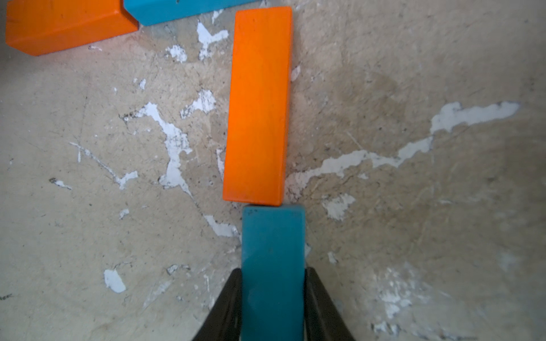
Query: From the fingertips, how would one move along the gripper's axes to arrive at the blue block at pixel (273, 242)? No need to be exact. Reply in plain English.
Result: Relative to the gripper's fingertips, the blue block at pixel (273, 242) is positioned 0 centimetres right, 2 centimetres up and 0 centimetres forward.
